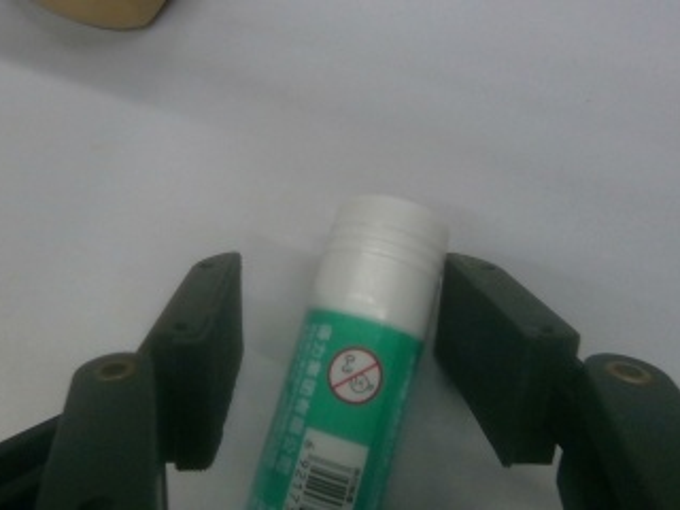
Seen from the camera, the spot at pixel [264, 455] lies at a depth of 0.087m.
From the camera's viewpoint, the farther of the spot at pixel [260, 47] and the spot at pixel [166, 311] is the spot at pixel [260, 47].
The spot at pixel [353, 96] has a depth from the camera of 0.135m.
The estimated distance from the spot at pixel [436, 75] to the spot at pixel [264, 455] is 0.112m.
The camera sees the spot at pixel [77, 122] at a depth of 0.135m.
